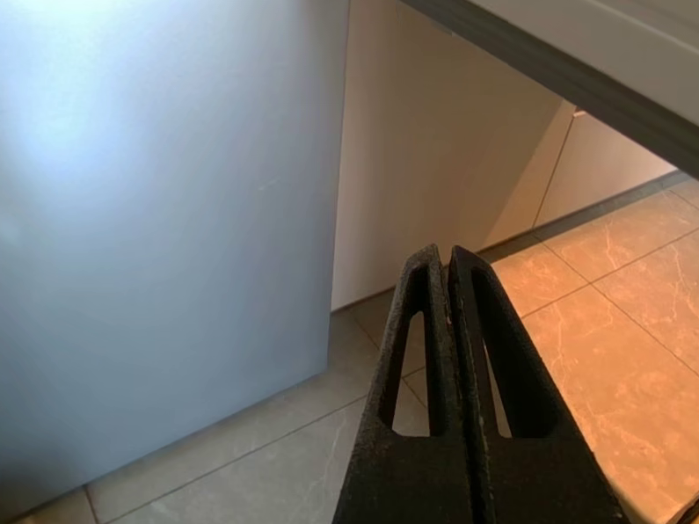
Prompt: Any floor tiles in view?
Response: yes

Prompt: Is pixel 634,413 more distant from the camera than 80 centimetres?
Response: yes

